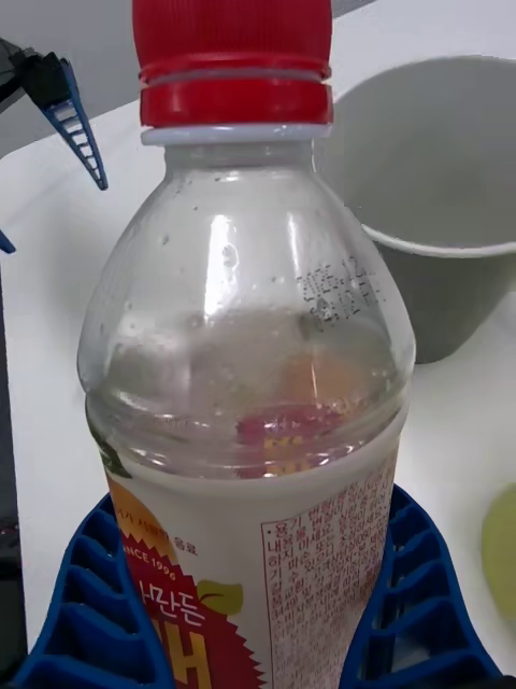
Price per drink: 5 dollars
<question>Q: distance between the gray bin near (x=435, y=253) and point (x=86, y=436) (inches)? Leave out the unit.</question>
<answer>16.2</answer>
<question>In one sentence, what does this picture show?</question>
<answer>It shows a red-capped plastic drink bottle between your blue gripper fingers, with a gray container on a white surface behind it.</answer>
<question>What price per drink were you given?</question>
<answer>The price per drink is 5 dollars.</answer>
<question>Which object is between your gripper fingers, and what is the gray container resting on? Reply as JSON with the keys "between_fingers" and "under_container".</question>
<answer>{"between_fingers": "bottle", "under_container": "white surface"}</answer>
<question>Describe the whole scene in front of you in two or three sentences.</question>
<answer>A clear plastic bottle with a red cap and a printed label with Korean text stands upright close to the camera, between your blue gripper fingers. Behind it to the right is a gray, open-topped container on a white surface, and part of a yellow-green object shows at the right edge. Another blue, ribbed finger-like piece is visible at the upper left.</answer>
